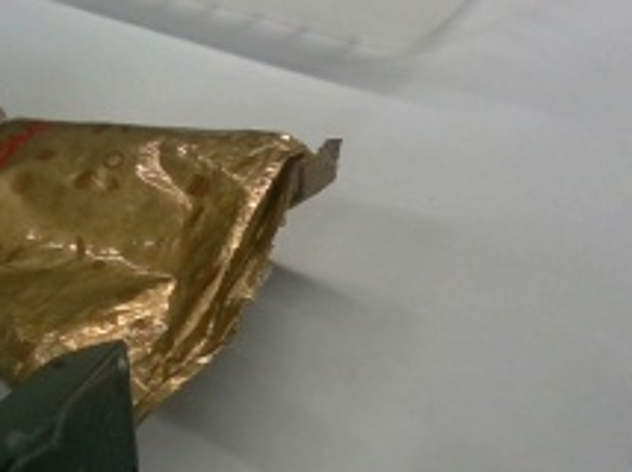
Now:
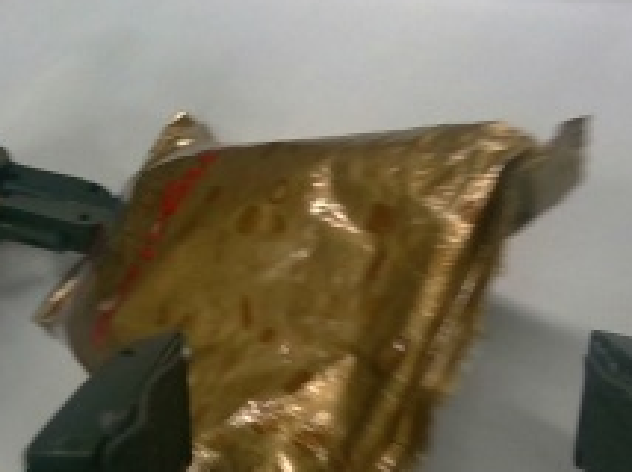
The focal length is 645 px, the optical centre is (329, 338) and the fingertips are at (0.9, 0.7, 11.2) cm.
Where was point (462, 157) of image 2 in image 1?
[260, 151]
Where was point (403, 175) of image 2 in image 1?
[217, 158]
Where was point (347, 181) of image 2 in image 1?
[172, 158]
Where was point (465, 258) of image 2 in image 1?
[260, 215]
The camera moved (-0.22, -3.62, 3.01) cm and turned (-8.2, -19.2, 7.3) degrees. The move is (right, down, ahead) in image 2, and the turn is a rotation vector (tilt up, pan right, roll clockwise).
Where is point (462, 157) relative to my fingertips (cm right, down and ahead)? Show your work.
Match in image 1: (260, 151)
Lens distortion: small
Corrected for the turn = (260, 151) rotated by (8.2, 19.2, -7.3) degrees = (449, 39)
Parallax in y = 39 − 157 = -118 px
Pixels from centre = 39 − 338 = -299 px
Depth = (focal length × move down − pixels from centre × move ahead) ÷ parallax = (645 × (-3.62) − (-299) × 3.01) ÷ (-118) = (-2334.9 − (-899.99)) ÷ (-118) = -1434.91 ÷ (-118) = 12.2 cm
Right of the camera = (x − centre x) × depth ÷ focal length = (462 − 329) × 12.2 ÷ 645 = 2.5 cm
Down from the camera = (y − centre y) × depth ÷ focal length = (157 − 338) × 12.2 ÷ 645 = -3.4 cm
Offset = (right, down, depth) − fingertips = (2.5, -3.4, 12.2) − (0.9, 0.7, 11.2) = (1.6, -4.1, 1.0) cm
If I closed now, would that point be between the fingertips? no
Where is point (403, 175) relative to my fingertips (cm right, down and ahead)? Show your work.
Match in image 1: (217, 158)
Lens distortion: small
Corrected for the turn = (217, 158) rotated by (8.2, 19.2, -7.3) degrees = (406, 58)
Parallax in y = 58 − 175 = -117 px
Pixels from centre = 58 − 338 = -280 px
Depth = (focal length × move down − pixels from centre × move ahead) ÷ parallax = (645 × (-3.62) − (-280) × 3.01) ÷ (-117) = (-2334.9 − (-842.8)) ÷ (-117) = -1492.1 ÷ (-117) = 12.8 cm
Right of the camera = (x − centre x) × depth ÷ focal length = (403 − 329) × 12.8 ÷ 645 = 1.5 cm
Down from the camera = (y − centre y) × depth ÷ focal length = (175 − 338) × 12.8 ÷ 645 = -3.2 cm
Offset = (right, down, depth) − fingertips = (1.5, -3.2, 12.8) − (0.9, 0.7, 11.2) = (0.6, -3.9, 1.6) cm
If I closed now, would that point be between the fingertips? no
